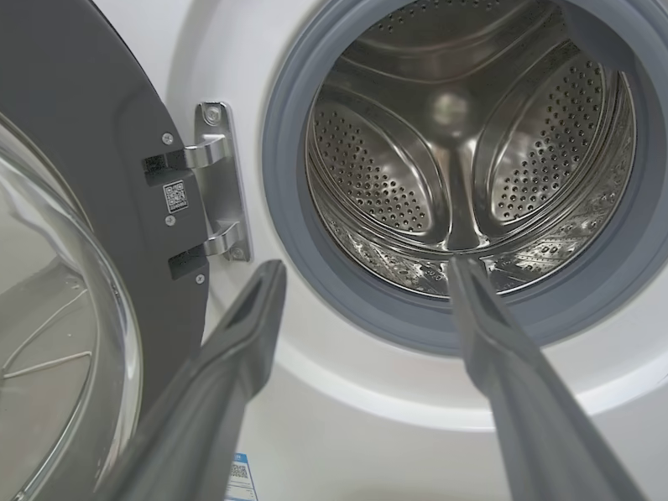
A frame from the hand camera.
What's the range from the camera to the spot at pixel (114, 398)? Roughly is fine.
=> Measured from the camera, the spot at pixel (114, 398) is 0.24 meters away.
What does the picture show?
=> A two-fingered gripper is in front of a white front-loading washing machine with its door open and its metal drum empty.
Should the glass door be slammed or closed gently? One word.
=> Gently
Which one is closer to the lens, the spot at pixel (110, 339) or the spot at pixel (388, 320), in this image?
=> Of the spot at pixel (388, 320) and the spot at pixel (110, 339), the one nearer the lens is the spot at pixel (110, 339).
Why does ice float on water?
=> Ice floats because it is less dense than liquid water.
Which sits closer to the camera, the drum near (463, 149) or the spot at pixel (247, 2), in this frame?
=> When the drum near (463, 149) and the spot at pixel (247, 2) are compared by distance to the camera, the closer is the spot at pixel (247, 2).
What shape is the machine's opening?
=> The machine's opening is round.
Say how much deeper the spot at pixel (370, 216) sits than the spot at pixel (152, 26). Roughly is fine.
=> The camera's distance to the spot at pixel (370, 216) is greater than its distance to the spot at pixel (152, 26) by 0.46 meters.
